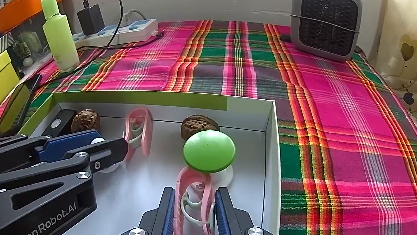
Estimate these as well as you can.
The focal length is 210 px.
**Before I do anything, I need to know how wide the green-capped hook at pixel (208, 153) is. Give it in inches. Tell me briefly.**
Side to side, the width of the green-capped hook at pixel (208, 153) is about 1.3in.

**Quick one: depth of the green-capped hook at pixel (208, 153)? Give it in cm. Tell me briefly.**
The green-capped hook at pixel (208, 153) is at a depth of 12.6cm.

